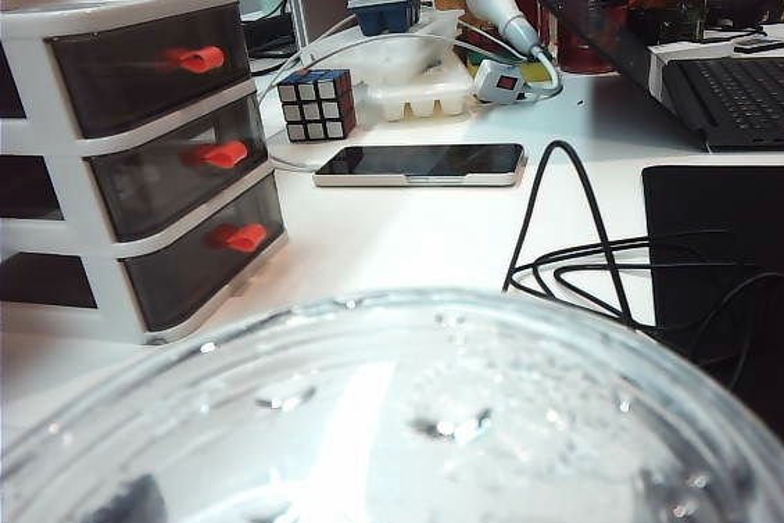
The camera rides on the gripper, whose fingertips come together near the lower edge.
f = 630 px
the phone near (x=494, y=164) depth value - 496 mm
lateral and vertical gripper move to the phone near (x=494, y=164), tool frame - 36 mm to the right, 105 mm down
